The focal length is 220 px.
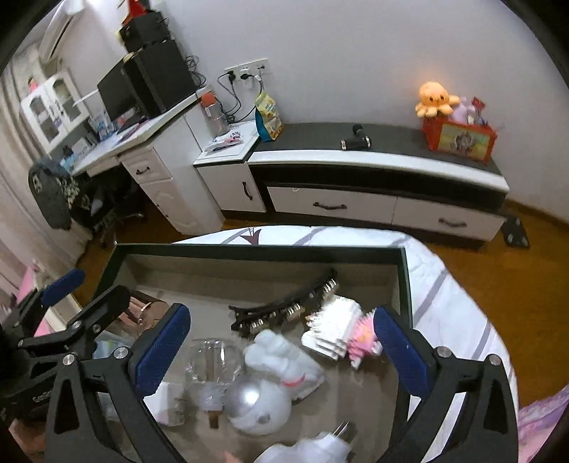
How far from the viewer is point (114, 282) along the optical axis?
0.19 metres

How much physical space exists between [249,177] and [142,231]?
1.10 metres

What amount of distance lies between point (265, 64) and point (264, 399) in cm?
116.8

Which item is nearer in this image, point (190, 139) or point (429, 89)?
point (429, 89)

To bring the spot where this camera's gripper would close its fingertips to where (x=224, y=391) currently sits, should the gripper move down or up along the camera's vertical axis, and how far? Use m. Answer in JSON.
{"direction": "down", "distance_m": 0.064}

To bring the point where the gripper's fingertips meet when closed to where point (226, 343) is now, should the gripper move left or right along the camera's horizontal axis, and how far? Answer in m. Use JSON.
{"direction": "left", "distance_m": 0.043}

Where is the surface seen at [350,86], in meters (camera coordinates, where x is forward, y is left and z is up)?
(0.774, -0.322, 0.722)

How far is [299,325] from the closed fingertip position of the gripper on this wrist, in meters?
0.04

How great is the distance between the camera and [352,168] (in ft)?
2.51

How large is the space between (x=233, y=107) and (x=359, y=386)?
1280mm

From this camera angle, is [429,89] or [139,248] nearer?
[139,248]

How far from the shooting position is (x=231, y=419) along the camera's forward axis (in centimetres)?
9.8

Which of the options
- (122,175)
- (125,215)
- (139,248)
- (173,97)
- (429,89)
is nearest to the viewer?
(139,248)

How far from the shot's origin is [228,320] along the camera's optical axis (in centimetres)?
17.7

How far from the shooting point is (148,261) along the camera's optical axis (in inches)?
8.11

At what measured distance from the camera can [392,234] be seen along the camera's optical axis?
0.21 m

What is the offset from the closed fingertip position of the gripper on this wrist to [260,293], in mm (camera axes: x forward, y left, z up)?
(52, 18, -5)

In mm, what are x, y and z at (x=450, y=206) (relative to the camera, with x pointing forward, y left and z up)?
(691, -696, 157)

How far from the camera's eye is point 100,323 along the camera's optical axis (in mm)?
87

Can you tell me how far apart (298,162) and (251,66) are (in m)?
0.59

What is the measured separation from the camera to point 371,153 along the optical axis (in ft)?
2.45

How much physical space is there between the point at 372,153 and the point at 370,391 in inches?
32.60

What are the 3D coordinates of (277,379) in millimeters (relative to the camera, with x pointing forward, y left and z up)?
(103, 2, -74)

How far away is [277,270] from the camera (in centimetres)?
16.5

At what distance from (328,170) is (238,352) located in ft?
2.59

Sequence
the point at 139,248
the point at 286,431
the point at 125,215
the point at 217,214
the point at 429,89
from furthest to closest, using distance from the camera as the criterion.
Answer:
the point at 125,215 → the point at 217,214 → the point at 429,89 → the point at 139,248 → the point at 286,431
